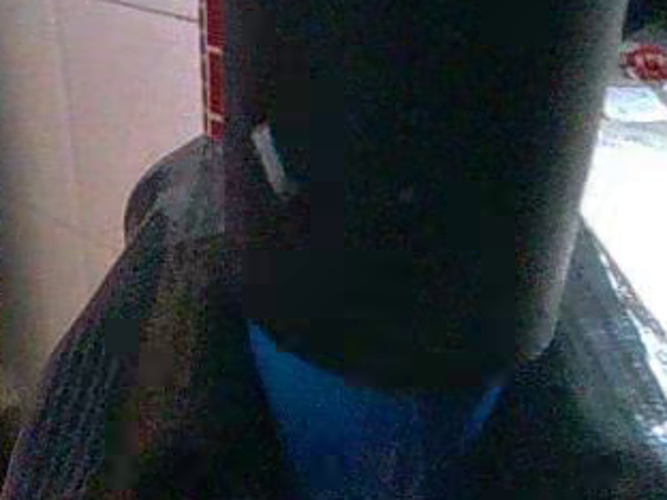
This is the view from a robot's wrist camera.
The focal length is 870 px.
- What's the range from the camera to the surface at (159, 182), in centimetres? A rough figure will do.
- Approximately 8 cm.
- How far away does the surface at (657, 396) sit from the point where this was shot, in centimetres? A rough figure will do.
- 6 cm, roughly.
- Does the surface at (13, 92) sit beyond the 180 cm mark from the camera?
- no
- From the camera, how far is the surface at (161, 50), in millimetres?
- 640 mm or so.
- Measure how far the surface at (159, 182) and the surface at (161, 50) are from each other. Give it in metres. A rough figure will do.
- It's about 0.59 m.
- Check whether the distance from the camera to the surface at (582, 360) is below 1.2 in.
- no
